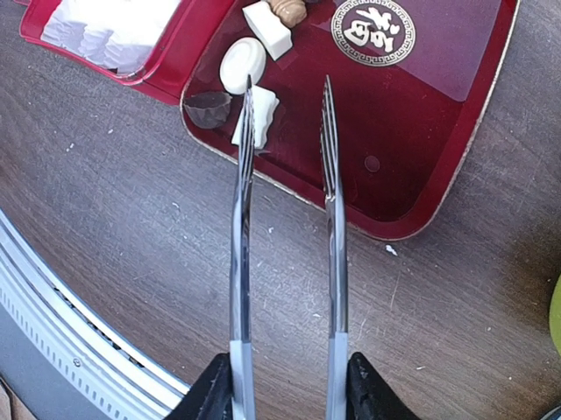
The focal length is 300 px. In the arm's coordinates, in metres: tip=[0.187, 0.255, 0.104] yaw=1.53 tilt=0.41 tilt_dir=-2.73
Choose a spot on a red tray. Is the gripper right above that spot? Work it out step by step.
Red tray: at (409, 114)
Going straight down, the gripper lands at: (316, 286)
Gap right in the picture ~ 0.060 m
Gap up in the picture ~ 0.108 m
Picture right, in the arm's axes = (cos(yaw), sin(yaw)) = (cos(1.53), sin(1.53)) = (0.041, 0.999)
Picture up, in the arm's axes = (-sin(yaw), cos(yaw)) = (-0.999, 0.041)
Move = gap right * picture right + gap up * picture up = 0.060 * (0.041, 0.999) + 0.108 * (-0.999, 0.041) = (-0.105, 0.064) m
Goal = tip + move = (0.187, 0.255) + (-0.105, 0.064) = (0.082, 0.319) m
Distance to move = sqrt((-0.105)**2 + 0.064**2) = 0.123 m
Lined up (within 0.02 m)? 0.123 >= 0.02, so no
